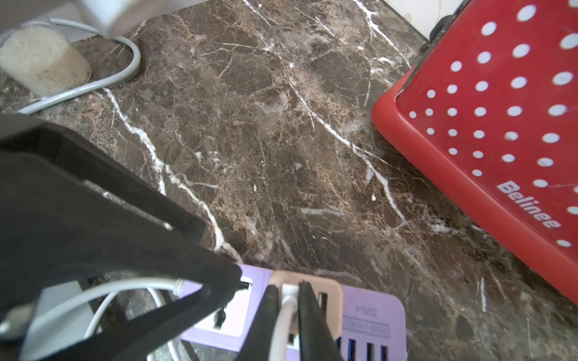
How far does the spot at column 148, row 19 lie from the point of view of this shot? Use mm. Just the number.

289

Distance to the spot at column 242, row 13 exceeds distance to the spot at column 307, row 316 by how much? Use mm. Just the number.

232

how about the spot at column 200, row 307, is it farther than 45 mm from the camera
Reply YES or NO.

YES.

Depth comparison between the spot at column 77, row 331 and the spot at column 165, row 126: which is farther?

spot at column 165, row 126

